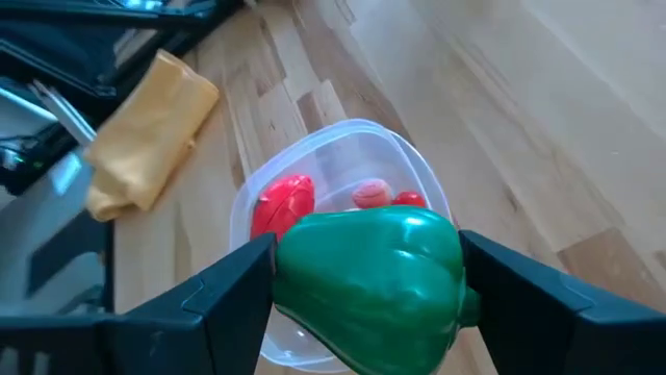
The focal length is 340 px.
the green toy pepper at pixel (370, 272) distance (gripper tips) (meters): 0.025
